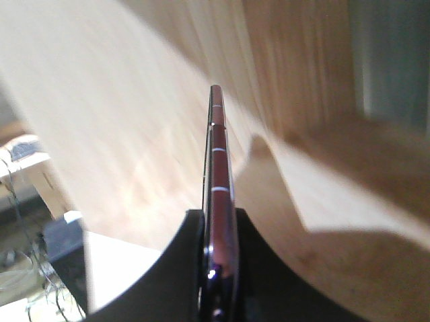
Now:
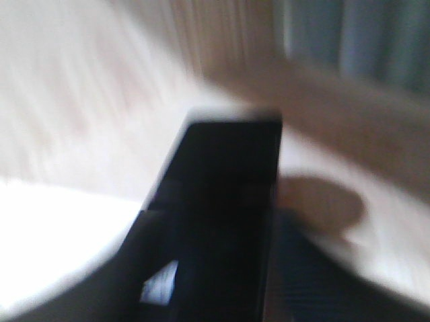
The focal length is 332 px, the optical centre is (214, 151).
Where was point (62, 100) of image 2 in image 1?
[162, 165]
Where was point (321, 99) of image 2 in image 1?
[412, 163]
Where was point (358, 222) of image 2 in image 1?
out of view
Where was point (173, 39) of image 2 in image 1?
[258, 108]
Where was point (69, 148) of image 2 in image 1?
[164, 207]
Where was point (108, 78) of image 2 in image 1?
[200, 145]
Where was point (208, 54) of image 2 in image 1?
[290, 119]
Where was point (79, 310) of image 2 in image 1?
on the gripper
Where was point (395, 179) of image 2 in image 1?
out of view
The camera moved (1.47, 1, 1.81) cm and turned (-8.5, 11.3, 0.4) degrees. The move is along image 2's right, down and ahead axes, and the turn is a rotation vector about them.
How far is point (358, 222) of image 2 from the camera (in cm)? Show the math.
In image 1: out of view, so can't triangulate
Estimated depth ≈ 18.8 cm
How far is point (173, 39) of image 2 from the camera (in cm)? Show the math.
In image 1: (258, 108)
Lens distortion: small
Corrected for the turn = (258, 108) rotated by (8.5, -11.3, -0.4) degrees = (192, 57)
Shift in x = 192 − 173 = 19 px
Pixels from centre = 192 − 214 = -22 px
Depth = (focal length × move right − pixels from centre × move ahead) ÷ shift = (332 × 1.47 − (-22) × 1.81) ÷ 19 = (488.04 − (-39.82)) ÷ 19 = 527.86 ÷ 19 = 27.8 cm
